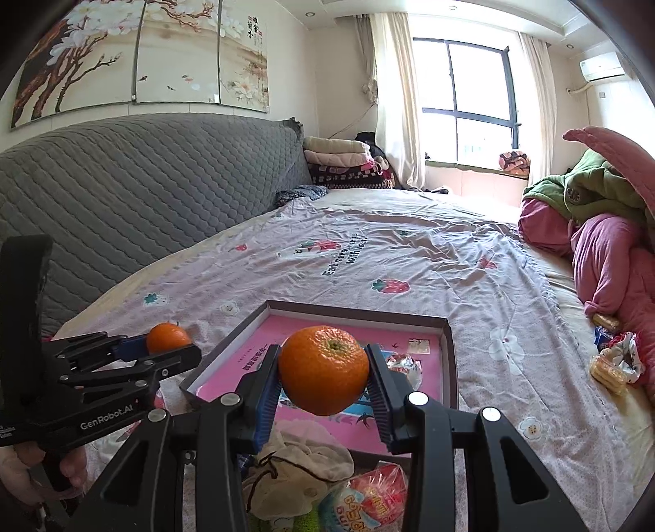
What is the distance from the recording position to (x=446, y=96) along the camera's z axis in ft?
7.672

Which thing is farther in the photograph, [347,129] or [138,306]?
[347,129]

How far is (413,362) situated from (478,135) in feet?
11.823

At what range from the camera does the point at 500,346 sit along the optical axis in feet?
0.999

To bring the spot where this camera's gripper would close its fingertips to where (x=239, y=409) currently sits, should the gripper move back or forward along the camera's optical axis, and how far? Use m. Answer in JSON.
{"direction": "back", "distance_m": 0.057}

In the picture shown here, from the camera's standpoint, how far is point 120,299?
485 mm

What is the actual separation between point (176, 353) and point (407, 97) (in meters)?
2.837

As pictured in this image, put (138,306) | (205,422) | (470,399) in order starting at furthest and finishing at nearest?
(138,306) → (470,399) → (205,422)

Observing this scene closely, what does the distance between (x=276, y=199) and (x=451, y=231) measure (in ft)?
3.313

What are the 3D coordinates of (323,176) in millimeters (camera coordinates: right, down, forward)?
(-11, -876, 1862)

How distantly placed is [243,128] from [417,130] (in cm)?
184.9

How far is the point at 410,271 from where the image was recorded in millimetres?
543

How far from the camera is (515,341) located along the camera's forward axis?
0.309m

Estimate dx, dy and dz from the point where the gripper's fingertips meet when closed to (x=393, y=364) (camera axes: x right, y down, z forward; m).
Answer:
(0.068, 0.043, 0.113)

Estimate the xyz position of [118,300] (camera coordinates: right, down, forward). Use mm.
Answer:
(-528, 35, 482)

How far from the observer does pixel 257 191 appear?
1239 mm

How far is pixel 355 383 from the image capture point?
0.092m

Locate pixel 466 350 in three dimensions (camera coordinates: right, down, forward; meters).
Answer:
(0.204, 0.091, 0.314)

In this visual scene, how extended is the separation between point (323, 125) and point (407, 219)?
2.268 metres

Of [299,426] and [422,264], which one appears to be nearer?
[299,426]

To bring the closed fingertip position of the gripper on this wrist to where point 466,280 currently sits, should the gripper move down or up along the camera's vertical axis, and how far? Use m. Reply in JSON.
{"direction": "up", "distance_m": 0.050}

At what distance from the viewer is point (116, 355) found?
14.2 cm

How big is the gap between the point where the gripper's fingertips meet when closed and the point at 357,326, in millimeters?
265

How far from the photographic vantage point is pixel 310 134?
2.302 metres

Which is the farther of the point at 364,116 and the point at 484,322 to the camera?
the point at 364,116

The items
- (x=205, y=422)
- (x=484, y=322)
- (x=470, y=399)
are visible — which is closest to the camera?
(x=205, y=422)

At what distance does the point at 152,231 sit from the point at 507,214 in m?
1.564
